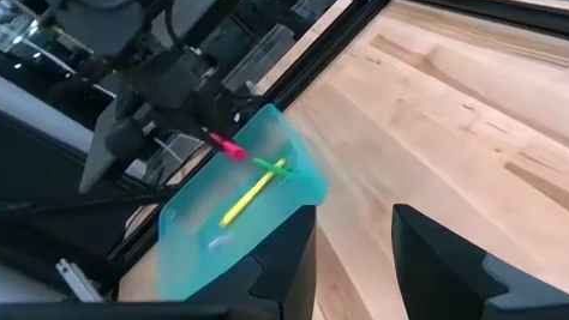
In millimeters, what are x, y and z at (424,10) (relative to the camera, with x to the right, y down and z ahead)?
(212, -227, 566)

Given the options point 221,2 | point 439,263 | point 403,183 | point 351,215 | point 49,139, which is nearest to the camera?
point 439,263

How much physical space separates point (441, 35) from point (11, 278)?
3313 millimetres

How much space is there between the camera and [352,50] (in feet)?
2.14

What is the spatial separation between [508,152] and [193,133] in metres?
0.32

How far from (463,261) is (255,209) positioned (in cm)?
51.5

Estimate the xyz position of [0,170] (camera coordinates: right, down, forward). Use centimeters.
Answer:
(-200.2, 7.5, 295.0)

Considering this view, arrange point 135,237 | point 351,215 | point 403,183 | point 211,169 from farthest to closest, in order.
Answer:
point 135,237 > point 211,169 > point 351,215 > point 403,183

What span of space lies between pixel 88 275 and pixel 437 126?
665mm

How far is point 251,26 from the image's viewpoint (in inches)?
138.33

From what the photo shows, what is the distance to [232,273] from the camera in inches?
2.62

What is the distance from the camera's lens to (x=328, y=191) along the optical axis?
488 millimetres

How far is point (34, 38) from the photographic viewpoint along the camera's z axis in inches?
133.31

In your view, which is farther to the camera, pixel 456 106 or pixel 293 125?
pixel 293 125

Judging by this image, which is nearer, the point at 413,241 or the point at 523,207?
the point at 413,241

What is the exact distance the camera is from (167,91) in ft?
1.30

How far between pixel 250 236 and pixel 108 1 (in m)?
0.33

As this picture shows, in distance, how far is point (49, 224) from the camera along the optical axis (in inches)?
27.98

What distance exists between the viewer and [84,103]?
12.199ft

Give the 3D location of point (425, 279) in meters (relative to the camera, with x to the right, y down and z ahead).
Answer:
(0.029, 0.025, 0.079)

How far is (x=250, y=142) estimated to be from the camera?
618 millimetres

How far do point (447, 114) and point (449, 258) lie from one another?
386 millimetres

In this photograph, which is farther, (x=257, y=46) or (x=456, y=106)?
(x=257, y=46)
